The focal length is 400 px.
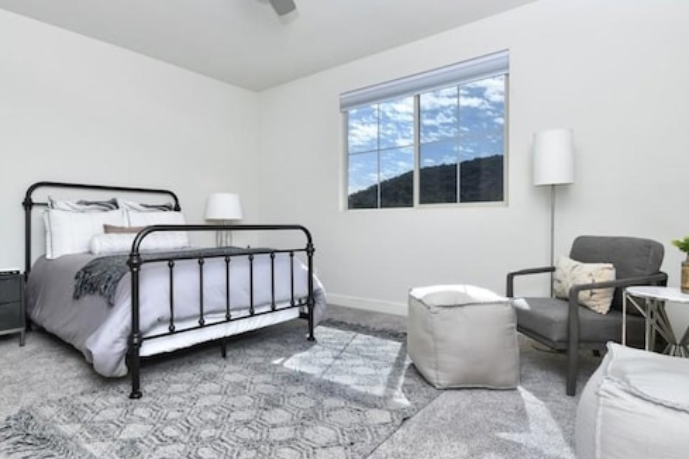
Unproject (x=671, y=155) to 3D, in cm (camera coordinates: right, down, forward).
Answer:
(207, -47, 271)

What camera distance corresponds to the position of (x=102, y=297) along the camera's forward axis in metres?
2.08

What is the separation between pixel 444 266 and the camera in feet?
11.8

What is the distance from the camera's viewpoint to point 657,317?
6.75 feet

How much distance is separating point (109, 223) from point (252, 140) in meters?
2.28

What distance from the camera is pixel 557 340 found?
212cm

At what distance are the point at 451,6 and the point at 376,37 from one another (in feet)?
2.35

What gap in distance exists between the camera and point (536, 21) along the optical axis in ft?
10.4

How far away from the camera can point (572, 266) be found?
2456 mm

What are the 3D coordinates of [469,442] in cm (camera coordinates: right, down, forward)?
(48, 83, 158)

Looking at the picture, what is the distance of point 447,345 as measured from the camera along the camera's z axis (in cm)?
208

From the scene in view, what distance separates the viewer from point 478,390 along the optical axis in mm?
2094

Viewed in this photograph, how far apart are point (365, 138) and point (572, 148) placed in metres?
1.97

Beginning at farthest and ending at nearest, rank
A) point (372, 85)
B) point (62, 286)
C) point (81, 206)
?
point (372, 85) → point (81, 206) → point (62, 286)

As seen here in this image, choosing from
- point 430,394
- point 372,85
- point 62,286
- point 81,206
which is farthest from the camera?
point 372,85

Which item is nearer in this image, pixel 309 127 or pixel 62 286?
pixel 62 286

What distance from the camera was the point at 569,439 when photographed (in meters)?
1.62

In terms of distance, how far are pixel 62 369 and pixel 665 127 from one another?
13.2 feet

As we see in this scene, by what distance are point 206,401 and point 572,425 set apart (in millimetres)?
1624

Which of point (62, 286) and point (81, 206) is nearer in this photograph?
point (62, 286)

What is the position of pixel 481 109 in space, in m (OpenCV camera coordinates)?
(1.16, -1.03, 3.53)

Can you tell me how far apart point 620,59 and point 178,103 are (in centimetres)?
391

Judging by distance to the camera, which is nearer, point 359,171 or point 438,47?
point 438,47
